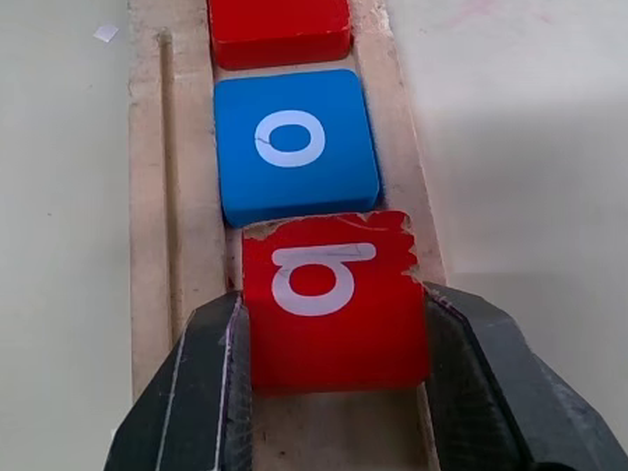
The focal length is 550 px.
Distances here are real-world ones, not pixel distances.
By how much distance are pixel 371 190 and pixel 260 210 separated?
2.2 cm

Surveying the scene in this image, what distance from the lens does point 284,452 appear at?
0.09 m

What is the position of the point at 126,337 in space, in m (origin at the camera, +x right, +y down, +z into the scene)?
(-0.036, 0.020, 0.103)

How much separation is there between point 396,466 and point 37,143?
99 millimetres

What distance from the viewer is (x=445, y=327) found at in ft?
0.27

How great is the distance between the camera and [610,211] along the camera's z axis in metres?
0.12

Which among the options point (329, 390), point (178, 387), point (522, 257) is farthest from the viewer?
point (522, 257)

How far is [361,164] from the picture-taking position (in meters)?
0.11

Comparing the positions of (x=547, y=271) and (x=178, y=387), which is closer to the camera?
(x=178, y=387)

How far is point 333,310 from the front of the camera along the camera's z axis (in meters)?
0.09

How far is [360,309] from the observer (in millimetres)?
90

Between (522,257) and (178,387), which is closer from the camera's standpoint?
(178,387)

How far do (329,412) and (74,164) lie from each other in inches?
2.94

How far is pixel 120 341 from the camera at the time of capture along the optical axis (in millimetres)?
103

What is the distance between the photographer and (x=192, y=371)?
0.07m

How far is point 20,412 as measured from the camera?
97mm

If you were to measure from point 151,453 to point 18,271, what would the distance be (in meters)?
0.07

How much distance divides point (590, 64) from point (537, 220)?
0.143ft

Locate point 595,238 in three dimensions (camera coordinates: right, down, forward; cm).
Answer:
(5.7, 0.1, 11.5)

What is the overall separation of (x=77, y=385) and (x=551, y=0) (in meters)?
0.14

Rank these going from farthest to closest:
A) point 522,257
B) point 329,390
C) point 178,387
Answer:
point 522,257
point 329,390
point 178,387

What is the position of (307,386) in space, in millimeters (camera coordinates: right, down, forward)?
(-1, 24, 86)
